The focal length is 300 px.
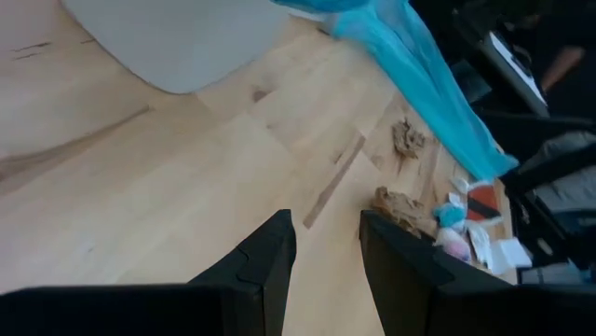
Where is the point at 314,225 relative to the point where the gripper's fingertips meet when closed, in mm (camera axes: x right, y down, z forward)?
(4, 35, 194)

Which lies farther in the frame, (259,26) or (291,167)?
(259,26)

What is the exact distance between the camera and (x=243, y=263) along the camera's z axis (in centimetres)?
6.5

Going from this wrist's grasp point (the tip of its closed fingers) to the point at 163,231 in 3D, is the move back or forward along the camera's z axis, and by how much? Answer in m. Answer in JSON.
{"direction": "forward", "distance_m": 0.107}

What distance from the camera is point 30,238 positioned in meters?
0.172

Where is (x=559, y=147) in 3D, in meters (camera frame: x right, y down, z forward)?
(0.571, -0.054, 0.659)

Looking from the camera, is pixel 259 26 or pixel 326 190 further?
pixel 259 26

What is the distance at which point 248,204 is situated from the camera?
0.269 meters

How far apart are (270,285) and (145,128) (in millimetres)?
223

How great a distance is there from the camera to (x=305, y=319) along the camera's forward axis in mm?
251

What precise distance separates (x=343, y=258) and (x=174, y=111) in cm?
21.4

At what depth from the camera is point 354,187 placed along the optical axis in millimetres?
370

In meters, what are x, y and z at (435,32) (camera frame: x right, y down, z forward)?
(0.279, -0.287, 0.618)

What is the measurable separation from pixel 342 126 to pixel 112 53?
0.274 m

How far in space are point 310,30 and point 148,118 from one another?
13.27 inches

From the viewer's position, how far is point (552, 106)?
1.113 meters

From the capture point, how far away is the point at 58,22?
0.242 m

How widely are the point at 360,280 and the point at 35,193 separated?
273 mm

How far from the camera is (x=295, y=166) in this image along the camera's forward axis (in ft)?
1.070

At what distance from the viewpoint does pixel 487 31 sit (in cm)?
55.5

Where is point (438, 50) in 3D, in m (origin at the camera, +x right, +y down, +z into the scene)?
(0.281, -0.246, 0.612)

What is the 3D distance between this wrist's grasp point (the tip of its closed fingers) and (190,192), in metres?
0.165

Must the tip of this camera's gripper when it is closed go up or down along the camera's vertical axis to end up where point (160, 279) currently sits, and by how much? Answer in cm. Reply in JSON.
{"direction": "down", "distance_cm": 5.3}

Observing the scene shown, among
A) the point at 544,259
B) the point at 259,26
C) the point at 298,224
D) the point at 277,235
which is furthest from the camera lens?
the point at 544,259

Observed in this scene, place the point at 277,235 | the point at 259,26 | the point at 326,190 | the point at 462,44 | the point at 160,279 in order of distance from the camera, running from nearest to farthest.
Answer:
1. the point at 277,235
2. the point at 160,279
3. the point at 326,190
4. the point at 259,26
5. the point at 462,44

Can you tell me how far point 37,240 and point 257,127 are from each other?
0.201 m

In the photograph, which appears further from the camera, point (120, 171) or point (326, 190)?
point (326, 190)
